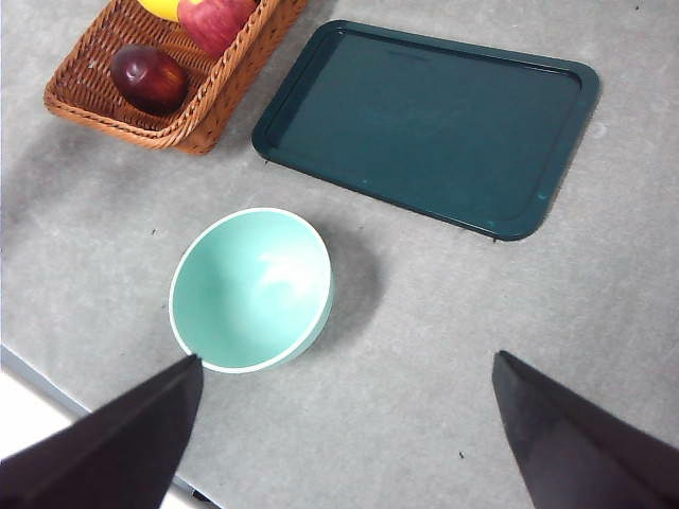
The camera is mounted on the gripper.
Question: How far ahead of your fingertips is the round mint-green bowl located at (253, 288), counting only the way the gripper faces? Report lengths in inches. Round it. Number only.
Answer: 10

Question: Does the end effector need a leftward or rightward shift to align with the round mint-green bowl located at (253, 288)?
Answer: left

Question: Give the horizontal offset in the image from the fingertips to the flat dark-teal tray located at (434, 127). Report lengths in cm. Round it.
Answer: right by 7

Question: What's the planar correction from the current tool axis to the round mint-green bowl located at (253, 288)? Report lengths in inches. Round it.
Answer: left by 3, then down by 4

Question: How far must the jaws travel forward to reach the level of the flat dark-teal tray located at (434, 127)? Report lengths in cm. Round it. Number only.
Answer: 31

